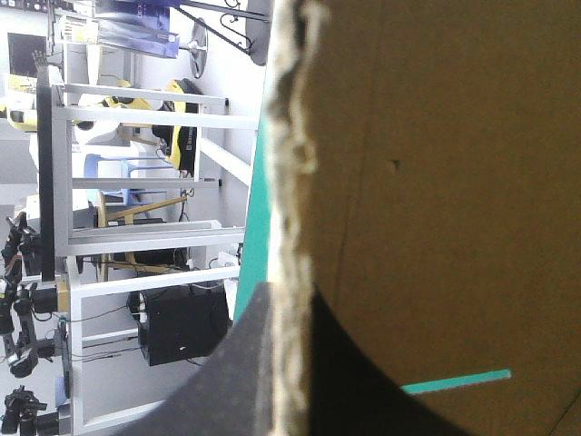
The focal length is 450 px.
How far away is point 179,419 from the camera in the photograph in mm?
61

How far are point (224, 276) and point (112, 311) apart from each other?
3.210 ft

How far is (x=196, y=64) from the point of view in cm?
311.5

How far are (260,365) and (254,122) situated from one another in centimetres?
196.9

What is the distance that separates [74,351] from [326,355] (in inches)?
80.77

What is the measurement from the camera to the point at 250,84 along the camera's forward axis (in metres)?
2.426

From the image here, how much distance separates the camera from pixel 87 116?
1.567m

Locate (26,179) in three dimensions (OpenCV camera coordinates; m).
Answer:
(-2.132, -0.132, 3.719)

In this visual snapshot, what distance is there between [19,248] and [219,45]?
1575 millimetres

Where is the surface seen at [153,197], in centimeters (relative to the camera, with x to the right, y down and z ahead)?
(-98.6, 1.6, 333.7)

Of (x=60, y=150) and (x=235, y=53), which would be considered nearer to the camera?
(x=60, y=150)

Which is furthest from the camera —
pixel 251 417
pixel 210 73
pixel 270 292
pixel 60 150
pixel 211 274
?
pixel 210 73

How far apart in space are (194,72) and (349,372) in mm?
3267

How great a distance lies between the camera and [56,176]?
4.977ft

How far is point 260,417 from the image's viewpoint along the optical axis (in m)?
0.062

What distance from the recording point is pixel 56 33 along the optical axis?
81.72 inches

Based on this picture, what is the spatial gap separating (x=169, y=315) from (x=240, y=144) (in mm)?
972

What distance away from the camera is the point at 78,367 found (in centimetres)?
186.6

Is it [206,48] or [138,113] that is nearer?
[138,113]

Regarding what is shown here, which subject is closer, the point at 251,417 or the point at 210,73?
the point at 251,417

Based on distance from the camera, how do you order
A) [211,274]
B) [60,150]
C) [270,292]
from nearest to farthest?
1. [270,292]
2. [60,150]
3. [211,274]

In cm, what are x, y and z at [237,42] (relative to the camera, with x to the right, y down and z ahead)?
(-27.0, -83.5, 245.4)

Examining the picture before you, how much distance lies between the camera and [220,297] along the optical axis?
7.635ft
